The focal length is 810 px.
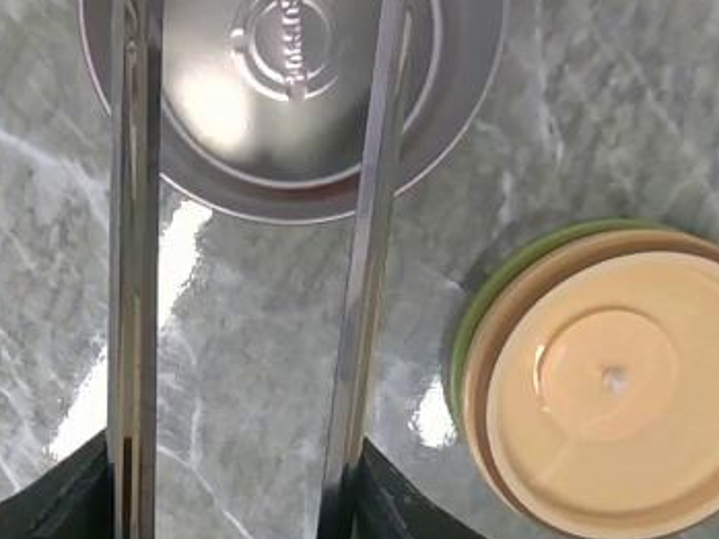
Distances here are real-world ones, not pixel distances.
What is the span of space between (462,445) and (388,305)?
6.2 centimetres

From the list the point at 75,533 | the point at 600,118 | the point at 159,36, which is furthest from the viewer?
the point at 600,118

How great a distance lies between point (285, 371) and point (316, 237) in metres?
0.051

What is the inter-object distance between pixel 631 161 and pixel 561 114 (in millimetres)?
31

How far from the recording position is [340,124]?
11.39 inches

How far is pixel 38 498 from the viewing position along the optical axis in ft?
0.326

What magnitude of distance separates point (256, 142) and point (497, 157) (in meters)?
0.085

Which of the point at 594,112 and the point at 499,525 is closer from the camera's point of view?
the point at 594,112

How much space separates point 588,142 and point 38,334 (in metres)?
0.211

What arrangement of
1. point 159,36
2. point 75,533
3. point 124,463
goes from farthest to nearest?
point 159,36 → point 124,463 → point 75,533

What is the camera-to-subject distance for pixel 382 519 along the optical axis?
0.328 feet

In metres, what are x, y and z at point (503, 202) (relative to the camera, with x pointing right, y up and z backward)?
(0.051, 0.023, -0.300)

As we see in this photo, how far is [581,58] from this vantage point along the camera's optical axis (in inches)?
11.60

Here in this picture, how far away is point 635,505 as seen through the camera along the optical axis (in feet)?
0.975

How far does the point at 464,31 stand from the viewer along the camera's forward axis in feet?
0.935

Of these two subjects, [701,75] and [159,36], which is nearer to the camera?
[159,36]

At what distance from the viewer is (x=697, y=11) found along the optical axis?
0.296 m

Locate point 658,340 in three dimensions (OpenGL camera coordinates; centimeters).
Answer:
(10.0, -2.5, -28.2)

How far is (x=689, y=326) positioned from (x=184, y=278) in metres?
0.175

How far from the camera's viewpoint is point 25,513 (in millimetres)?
94

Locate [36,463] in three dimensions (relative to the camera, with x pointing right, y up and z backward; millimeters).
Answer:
(-126, -75, -297)

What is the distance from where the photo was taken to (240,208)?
10.90 inches
